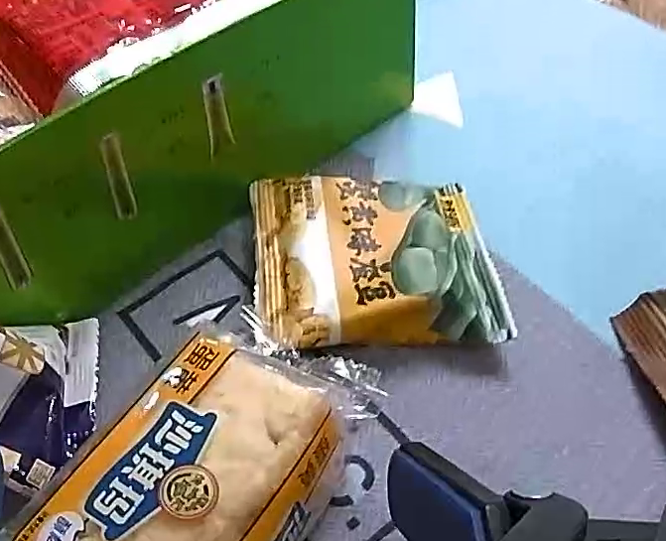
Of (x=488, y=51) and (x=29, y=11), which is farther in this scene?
(x=488, y=51)

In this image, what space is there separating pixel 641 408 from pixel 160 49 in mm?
178

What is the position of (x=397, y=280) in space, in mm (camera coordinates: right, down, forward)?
(18, 3, 206)

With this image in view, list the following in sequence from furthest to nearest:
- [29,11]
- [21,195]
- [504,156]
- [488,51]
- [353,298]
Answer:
[488,51] → [504,156] → [29,11] → [353,298] → [21,195]

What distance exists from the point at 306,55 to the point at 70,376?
4.83 inches

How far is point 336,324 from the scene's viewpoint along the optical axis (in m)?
0.20

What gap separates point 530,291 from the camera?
0.22 meters

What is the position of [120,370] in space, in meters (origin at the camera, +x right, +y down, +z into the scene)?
(-0.060, 0.029, 0.206)

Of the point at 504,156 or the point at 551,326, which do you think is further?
the point at 504,156

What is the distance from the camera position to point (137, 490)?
142 millimetres

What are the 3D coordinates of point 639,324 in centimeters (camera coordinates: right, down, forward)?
(9.1, 1.5, 20.6)

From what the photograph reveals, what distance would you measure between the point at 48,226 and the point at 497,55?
0.21m

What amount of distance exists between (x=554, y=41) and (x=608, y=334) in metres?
0.17

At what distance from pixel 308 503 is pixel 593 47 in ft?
0.85

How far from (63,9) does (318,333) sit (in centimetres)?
13.8

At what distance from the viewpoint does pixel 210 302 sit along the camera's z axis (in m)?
0.22

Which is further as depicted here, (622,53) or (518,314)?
(622,53)

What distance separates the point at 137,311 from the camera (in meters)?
0.22

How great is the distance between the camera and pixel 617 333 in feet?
0.69

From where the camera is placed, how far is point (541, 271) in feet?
0.75

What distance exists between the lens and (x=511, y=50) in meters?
0.32

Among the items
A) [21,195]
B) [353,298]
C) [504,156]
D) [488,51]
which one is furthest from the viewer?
[488,51]

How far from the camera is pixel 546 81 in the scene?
30.2 centimetres
